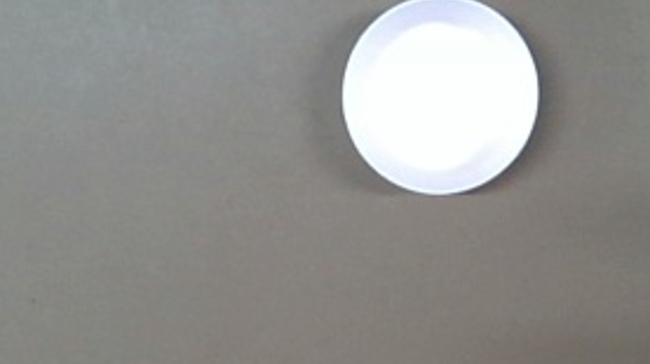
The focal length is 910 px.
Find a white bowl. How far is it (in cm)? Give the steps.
Location: (442, 78)
Edges: (343, 95), (536, 95)
Size in pixels = 536 - 343 = 193 px
Real size ≈ 12.1 cm
Depth = focal length * real size / size in pixels = 910 * 12.1 / 193 = 57.1 cm
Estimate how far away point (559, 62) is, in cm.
59.5
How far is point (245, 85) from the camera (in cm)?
60.4
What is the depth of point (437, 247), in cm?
62.1
